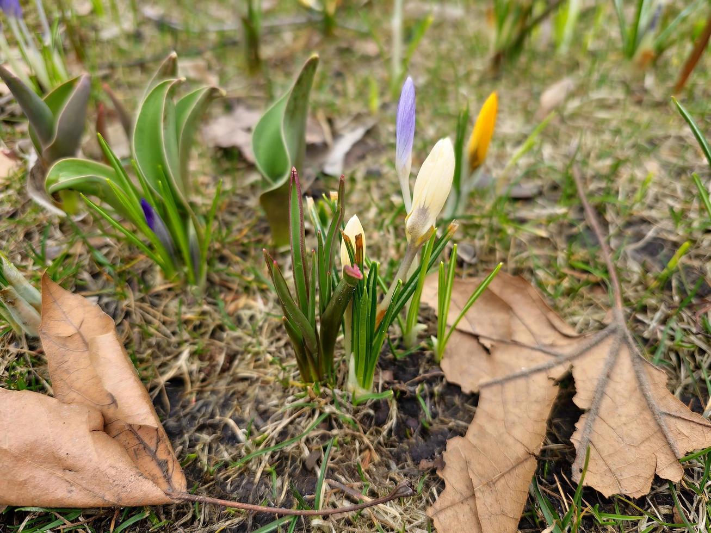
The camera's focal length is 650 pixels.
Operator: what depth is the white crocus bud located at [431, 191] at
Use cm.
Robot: 23.0 centimetres
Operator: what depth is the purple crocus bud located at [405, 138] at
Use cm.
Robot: 23.6 centimetres
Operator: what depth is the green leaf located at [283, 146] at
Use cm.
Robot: 31.8 centimetres
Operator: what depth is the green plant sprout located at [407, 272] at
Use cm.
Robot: 26.4 centimetres
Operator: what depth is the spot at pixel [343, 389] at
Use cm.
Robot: 28.7 centimetres
